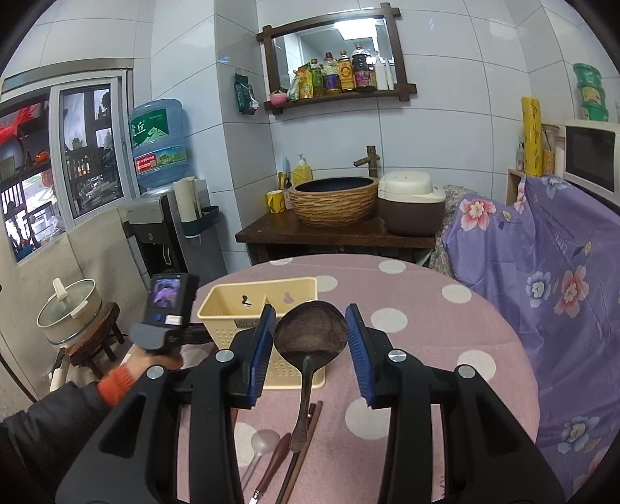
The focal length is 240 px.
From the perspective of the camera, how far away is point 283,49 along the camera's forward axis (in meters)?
0.961

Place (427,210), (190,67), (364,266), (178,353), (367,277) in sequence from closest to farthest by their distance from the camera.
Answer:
(178,353) → (367,277) → (364,266) → (427,210) → (190,67)

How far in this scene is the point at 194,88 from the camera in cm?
80.0

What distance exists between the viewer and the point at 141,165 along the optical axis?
76.7 centimetres

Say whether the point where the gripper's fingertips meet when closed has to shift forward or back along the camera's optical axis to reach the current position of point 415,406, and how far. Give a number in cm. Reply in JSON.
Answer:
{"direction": "back", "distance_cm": 7.8}

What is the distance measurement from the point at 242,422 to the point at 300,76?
1283 millimetres

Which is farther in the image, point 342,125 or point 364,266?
point 342,125

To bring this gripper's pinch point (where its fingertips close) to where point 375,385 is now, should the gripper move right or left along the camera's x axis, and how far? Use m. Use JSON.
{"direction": "right", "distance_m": 0.020}

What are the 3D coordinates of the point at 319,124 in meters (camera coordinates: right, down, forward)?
(0.047, -0.644, 1.104)

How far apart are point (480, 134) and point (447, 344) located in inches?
42.06

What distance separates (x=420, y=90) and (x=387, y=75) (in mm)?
180

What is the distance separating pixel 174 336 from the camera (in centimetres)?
24.7

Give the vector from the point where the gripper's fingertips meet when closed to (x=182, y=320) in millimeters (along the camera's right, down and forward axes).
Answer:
(-167, 54, 137)

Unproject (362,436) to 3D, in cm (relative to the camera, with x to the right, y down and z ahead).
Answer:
(6.5, 23.3, 22.6)

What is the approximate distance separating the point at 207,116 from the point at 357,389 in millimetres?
1087

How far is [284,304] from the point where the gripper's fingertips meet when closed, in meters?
0.194

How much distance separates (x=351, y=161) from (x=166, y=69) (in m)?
1.120

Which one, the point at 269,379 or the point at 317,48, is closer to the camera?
the point at 269,379

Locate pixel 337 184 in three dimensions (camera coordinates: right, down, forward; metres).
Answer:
(0.126, -0.312, 1.101)

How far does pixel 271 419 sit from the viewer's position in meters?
0.263

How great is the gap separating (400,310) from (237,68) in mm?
1189

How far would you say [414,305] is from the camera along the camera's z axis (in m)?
0.442

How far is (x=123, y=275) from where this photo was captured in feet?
2.897

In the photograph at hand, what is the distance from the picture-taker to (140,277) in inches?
38.74

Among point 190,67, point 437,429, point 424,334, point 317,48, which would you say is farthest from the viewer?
point 317,48

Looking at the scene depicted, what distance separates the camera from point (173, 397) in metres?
0.057
